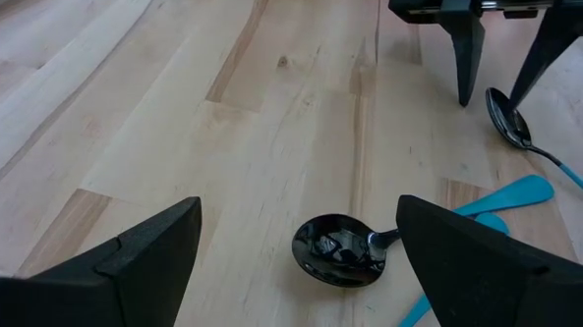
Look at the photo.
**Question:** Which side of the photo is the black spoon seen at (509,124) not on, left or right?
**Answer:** left

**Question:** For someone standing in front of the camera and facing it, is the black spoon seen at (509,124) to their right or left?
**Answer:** left

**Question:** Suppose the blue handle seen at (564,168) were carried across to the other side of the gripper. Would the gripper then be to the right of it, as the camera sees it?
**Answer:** yes

